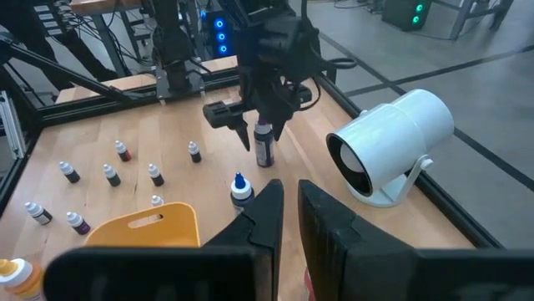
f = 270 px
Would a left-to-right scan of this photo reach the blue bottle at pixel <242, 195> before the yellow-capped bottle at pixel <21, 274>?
no
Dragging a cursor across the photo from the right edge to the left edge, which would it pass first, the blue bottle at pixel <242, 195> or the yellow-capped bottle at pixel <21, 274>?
the blue bottle
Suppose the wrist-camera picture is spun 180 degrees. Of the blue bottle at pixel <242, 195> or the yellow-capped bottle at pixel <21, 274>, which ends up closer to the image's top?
the yellow-capped bottle
